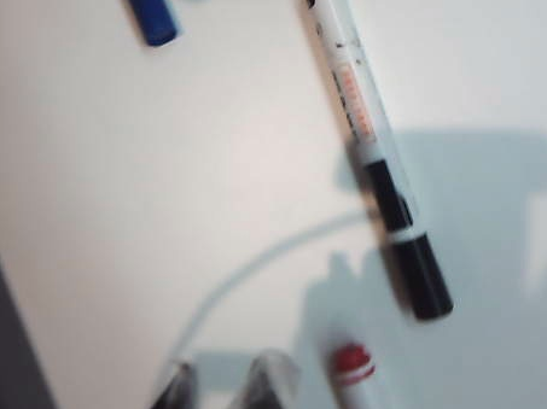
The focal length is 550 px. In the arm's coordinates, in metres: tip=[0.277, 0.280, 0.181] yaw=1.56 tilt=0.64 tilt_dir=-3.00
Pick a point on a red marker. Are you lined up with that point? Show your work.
Red marker: pixel (358, 383)
Spot straight below the gripper: (297, 265)
Offset right in the picture: about 0.025 m
Offset up in the picture: about -0.044 m
Picture right, in the arm's axes = (cos(yaw), sin(yaw)) = (cos(1.56), sin(1.56)) = (0.011, 1.000)
Picture up, in the arm's axes = (-sin(yaw), cos(yaw)) = (-1.000, 0.011)
Move = offset right * picture right + offset up * picture up = 0.025 * (0.011, 1.000) + (-0.044) * (-1.000, 0.011) = (0.044, 0.025) m
New position = tip + move = (0.277, 0.280) + (0.044, 0.025) = (0.321, 0.305) m
Distance to move = sqrt(0.044^2 + 0.025^2) = 0.051 m
Lined up (within 0.02 m)? 0.051 >= 0.02, so no
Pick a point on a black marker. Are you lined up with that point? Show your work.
Black marker: pixel (376, 144)
Spot straight below the gripper: (297, 265)
Offset right in the picture: about 0.032 m
Offset up in the picture: about 0.052 m
Picture right, in the arm's axes = (cos(yaw), sin(yaw)) = (cos(1.56), sin(1.56)) = (0.011, 1.000)
Picture up, in the arm's axes = (-sin(yaw), cos(yaw)) = (-1.000, 0.011)
Move = offset right * picture right + offset up * picture up = 0.032 * (0.011, 1.000) + 0.052 * (-1.000, 0.011) = (-0.052, 0.033) m
New position = tip + move = (0.277, 0.280) + (-0.052, 0.033) = (0.225, 0.313) m
Distance to move = sqrt((-0.052)^2 + 0.033^2) = 0.062 m
Lined up (within 0.02 m)? 0.062 >= 0.02, so no
